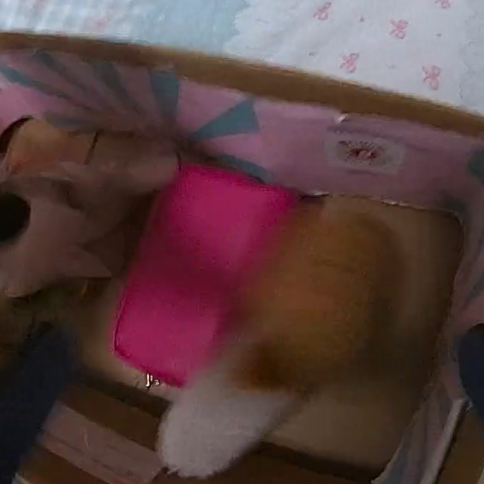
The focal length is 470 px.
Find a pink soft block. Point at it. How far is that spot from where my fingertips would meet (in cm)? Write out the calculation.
Where the fingertips would meet: pixel (264, 325), depth: about 12.9 cm
Pink soft block: pixel (212, 221), depth: about 20.2 cm
Ahead = object depth - fingertip depth = 20.2 - 12.9 = 7.3 cm
Right of the fingertips: about -2.2 cm
Down from the fingertips: about -2.6 cm
Total distance = sqrt(ahead^2 + right^2 + down^2) = sqrt(7.3^2 + (-2.2)^2 + (-2.6)^2) = 8.1 cm
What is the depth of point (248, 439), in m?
0.17
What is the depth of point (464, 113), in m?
0.13
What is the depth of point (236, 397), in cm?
17.0
